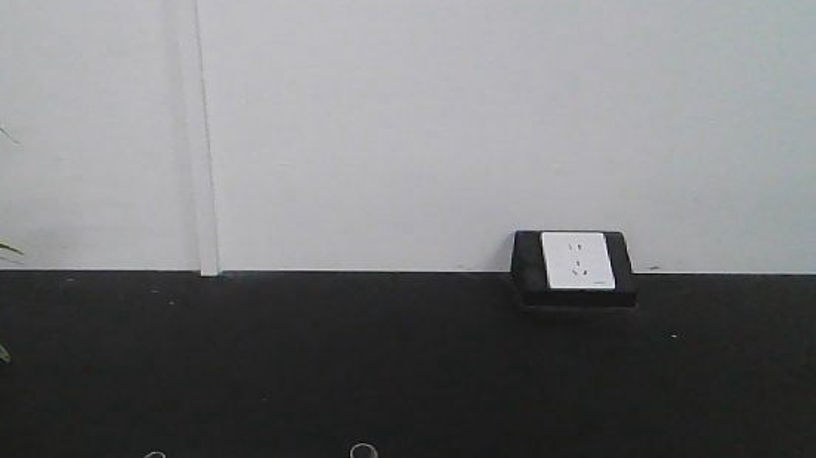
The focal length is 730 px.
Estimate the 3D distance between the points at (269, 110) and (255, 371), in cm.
33.9
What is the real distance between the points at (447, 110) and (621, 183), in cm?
27.0
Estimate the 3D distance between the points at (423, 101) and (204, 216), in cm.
33.8
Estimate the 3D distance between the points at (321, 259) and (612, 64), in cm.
46.9
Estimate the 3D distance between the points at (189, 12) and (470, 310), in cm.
52.4
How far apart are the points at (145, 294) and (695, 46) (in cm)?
78.7
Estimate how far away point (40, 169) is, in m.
1.008
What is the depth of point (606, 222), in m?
1.020
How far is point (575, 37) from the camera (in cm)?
91.3
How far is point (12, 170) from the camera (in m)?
1.007
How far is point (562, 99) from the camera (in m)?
0.943
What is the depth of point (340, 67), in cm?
93.4
